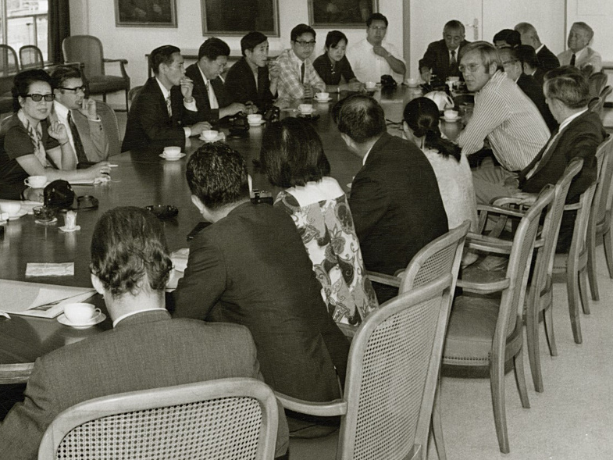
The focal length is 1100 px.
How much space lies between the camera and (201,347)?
229cm

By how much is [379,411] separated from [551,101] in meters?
3.59

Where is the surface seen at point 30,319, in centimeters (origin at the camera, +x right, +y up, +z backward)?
(-80, -26, -314)

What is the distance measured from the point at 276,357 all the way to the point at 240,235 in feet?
1.15

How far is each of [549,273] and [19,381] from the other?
2.77m

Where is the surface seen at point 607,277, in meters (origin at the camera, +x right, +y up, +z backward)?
(1.80, -0.28, -6.83)

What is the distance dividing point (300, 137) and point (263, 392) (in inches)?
68.3

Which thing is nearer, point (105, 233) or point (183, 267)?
point (105, 233)

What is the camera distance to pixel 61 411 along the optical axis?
2.17 metres

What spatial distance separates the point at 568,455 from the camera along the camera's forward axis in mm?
4290

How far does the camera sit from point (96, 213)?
4.56 meters

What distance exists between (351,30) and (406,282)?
408 inches

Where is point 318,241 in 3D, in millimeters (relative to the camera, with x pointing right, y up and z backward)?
(41, -39, -3729)

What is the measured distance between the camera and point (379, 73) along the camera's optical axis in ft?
37.3

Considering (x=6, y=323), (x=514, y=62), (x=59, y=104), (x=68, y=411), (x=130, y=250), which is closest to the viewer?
(x=68, y=411)

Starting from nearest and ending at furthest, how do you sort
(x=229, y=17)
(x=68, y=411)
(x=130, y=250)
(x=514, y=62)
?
(x=68, y=411), (x=130, y=250), (x=514, y=62), (x=229, y=17)

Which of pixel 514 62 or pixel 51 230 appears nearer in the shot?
pixel 51 230

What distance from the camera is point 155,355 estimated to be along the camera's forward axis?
224cm

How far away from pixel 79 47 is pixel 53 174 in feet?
28.3

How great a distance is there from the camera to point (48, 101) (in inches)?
223

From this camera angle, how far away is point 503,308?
4042 millimetres

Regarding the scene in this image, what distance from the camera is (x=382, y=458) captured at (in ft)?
9.58

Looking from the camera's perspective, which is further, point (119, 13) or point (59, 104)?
point (119, 13)
